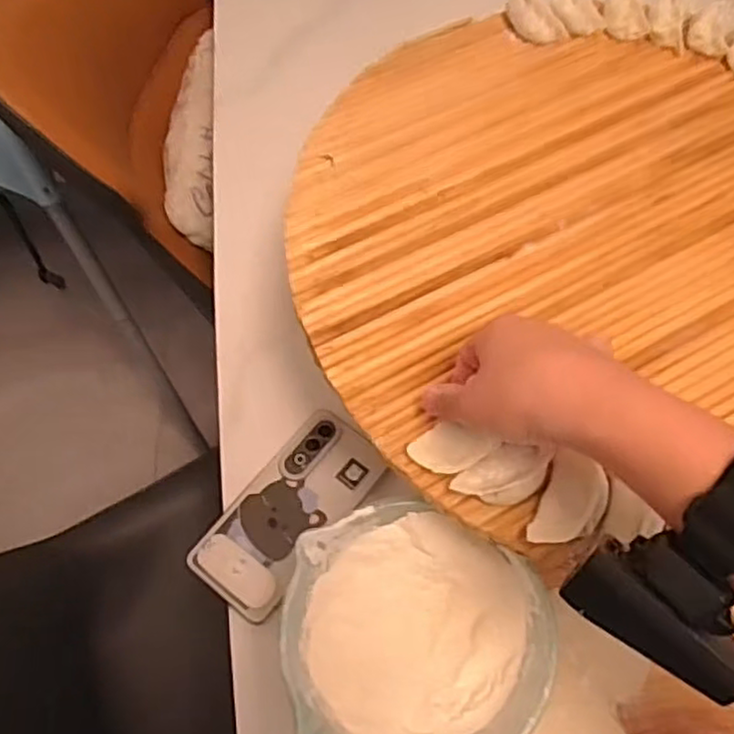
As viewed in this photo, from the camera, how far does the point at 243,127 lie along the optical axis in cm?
72.2

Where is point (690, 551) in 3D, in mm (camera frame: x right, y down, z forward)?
(122, 70, 263)

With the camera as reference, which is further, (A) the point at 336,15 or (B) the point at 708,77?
(A) the point at 336,15

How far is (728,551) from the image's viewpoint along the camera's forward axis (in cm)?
25.0

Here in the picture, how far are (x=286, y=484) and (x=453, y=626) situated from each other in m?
0.164

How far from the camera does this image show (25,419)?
141.4cm

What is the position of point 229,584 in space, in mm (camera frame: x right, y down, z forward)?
(-100, 158, 496)

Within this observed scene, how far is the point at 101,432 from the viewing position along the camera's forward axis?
59.05 inches

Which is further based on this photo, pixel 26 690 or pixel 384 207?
pixel 26 690

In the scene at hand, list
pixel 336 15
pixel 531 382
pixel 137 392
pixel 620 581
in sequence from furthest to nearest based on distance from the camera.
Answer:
pixel 137 392, pixel 336 15, pixel 531 382, pixel 620 581

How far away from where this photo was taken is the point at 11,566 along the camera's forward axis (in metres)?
0.662

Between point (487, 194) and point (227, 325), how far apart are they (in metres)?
0.254

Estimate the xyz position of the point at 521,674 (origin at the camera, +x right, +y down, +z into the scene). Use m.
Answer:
(0.094, 0.187, 0.419)

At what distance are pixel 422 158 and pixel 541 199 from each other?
9.1cm

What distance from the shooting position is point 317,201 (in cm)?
48.9

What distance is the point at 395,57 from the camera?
562 mm

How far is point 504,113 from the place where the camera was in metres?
0.530

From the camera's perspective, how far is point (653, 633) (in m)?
0.267

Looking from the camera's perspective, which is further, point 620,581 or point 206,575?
point 206,575

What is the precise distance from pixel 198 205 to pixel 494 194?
1.341 feet

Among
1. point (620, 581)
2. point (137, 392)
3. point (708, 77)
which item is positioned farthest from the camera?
point (137, 392)

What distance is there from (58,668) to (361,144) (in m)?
0.572

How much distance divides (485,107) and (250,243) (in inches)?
9.80
